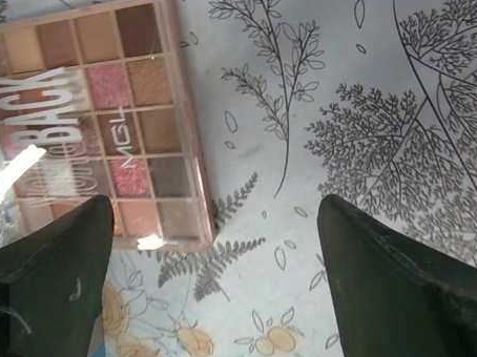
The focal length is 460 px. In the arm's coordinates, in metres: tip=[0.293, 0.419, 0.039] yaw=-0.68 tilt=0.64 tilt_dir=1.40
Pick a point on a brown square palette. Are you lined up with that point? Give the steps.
Brown square palette: pixel (78, 68)
Where the gripper would land, going straight down: (244, 169)
Offset right in the image ≈ -0.068 m
Offset up in the image ≈ 0.038 m
Image right, in the arm's axes = (cos(yaw), sin(yaw)) = (cos(-0.68), sin(-0.68)) = (0.778, -0.629)
Image up, in the arm's axes = (-sin(yaw), cos(yaw)) = (0.629, 0.778)
Move = offset right × image right + offset up × image up = -0.068 × (0.778, -0.629) + 0.038 × (0.629, 0.778) = (-0.029, 0.072) m
Target = tip + move = (0.293, 0.419) + (-0.029, 0.072) = (0.264, 0.491) m
Length of the move = √((-0.029)² + 0.072²) = 0.078 m
Lined up (within 0.02 m)? 0.078 ≥ 0.02, so no
